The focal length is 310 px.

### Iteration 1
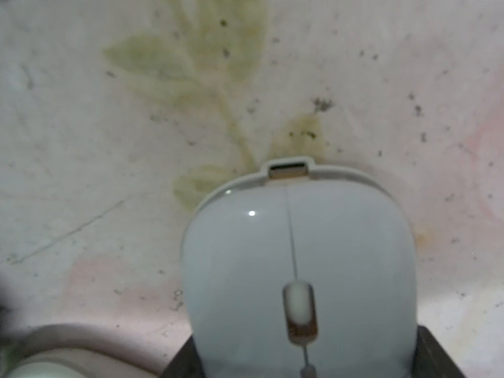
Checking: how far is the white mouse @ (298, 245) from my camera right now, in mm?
69 mm.

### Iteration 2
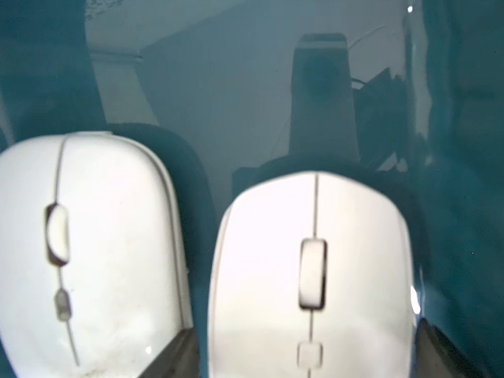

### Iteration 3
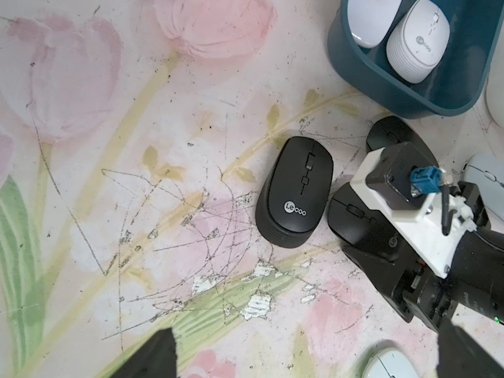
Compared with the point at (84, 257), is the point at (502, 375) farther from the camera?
No.
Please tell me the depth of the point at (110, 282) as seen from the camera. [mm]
279 mm.
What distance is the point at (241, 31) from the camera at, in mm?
304 mm.

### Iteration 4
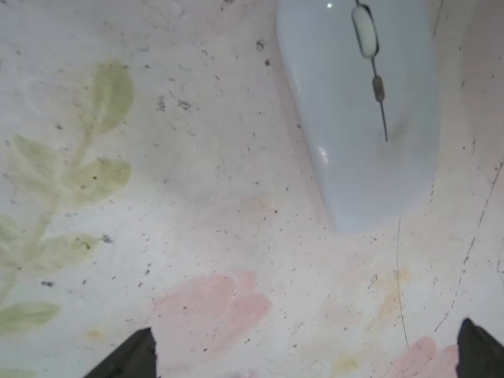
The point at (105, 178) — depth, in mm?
130 mm.
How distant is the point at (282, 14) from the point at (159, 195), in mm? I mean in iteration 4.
81 mm.

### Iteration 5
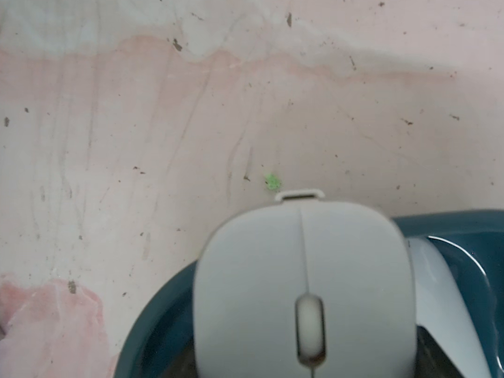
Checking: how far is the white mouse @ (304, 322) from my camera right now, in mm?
75 mm.
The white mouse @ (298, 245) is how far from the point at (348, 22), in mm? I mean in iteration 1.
45 mm.
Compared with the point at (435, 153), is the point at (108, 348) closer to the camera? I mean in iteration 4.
No.
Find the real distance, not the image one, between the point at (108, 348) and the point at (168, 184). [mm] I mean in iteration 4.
87 mm.
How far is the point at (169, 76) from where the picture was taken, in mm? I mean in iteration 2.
101 mm.
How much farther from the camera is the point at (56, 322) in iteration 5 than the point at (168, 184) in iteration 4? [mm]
53 mm.
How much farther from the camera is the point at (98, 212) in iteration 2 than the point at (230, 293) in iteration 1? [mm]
21 mm.
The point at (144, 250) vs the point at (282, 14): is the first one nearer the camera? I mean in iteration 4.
No.
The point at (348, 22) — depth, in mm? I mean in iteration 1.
60 mm.
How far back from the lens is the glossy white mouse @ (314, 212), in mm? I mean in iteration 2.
83 mm.
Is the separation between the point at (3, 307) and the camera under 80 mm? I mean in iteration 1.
No.
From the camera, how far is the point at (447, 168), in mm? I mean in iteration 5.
140 mm.
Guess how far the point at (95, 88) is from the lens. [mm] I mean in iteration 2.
107 mm.
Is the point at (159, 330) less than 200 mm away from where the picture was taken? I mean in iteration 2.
Yes.
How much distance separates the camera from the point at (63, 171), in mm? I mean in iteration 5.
180 mm.
